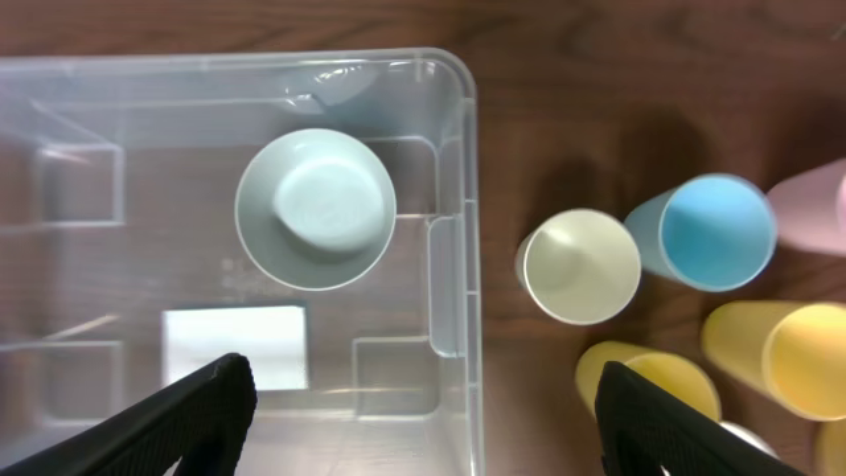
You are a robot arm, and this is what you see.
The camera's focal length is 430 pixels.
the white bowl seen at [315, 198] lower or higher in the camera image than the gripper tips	higher
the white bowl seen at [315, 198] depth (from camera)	14 inches
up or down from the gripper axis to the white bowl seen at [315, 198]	down
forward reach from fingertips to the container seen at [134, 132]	11 inches
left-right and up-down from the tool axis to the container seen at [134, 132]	left: 9 inches, up: 0 inches
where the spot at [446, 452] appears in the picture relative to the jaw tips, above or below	below
